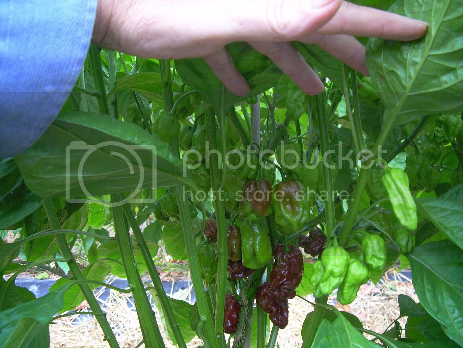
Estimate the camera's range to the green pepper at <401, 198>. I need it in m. 0.451 meters
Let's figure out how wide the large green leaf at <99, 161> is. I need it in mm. 62 millimeters
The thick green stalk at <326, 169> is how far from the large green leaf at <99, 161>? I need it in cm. 21.6 centimeters
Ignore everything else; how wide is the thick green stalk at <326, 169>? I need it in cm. 1.0 centimeters
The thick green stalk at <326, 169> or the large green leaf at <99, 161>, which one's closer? the large green leaf
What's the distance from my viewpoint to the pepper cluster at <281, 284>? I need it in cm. 62.5 centimeters
